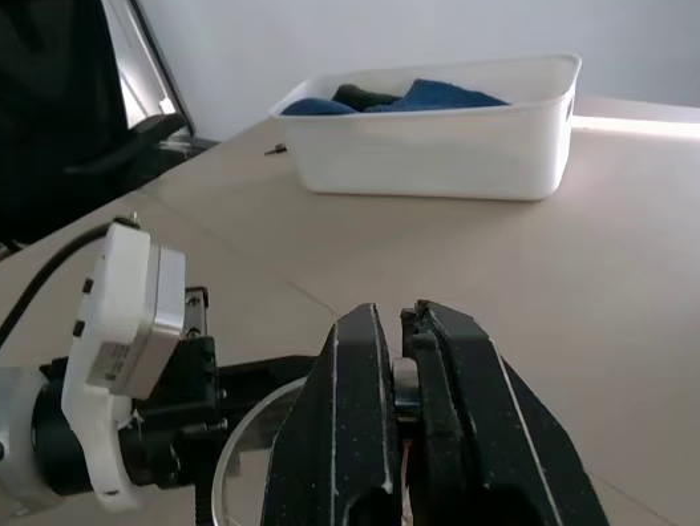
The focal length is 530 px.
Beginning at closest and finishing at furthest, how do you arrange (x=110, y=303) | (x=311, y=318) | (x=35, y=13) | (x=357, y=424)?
(x=357, y=424), (x=110, y=303), (x=311, y=318), (x=35, y=13)

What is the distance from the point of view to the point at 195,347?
0.196 meters

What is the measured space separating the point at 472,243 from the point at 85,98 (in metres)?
0.843

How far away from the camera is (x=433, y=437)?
61 mm

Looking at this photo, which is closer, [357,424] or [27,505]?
[357,424]

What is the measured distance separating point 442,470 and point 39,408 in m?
0.182

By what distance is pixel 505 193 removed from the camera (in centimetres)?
39.9

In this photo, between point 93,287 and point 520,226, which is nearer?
point 93,287

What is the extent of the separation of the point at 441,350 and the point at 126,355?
4.47 inches

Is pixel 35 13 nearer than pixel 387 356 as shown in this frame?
No

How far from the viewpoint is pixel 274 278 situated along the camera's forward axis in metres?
0.417

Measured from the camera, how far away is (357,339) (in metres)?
0.075

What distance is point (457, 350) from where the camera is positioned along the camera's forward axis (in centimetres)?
7.4

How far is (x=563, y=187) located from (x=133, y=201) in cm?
47.2

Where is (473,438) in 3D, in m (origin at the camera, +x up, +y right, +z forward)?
(-0.020, 0.014, 0.060)

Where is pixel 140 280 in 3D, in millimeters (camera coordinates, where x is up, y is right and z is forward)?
(-5, -63, 156)

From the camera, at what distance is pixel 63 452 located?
18.4cm

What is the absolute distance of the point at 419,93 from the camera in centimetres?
45.4

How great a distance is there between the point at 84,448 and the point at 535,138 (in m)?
0.323

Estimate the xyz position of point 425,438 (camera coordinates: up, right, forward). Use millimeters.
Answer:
(-21, 9, 62)

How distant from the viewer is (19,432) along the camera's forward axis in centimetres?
18.0

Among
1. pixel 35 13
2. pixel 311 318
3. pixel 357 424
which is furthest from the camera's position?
pixel 35 13

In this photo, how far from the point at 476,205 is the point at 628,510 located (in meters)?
0.260
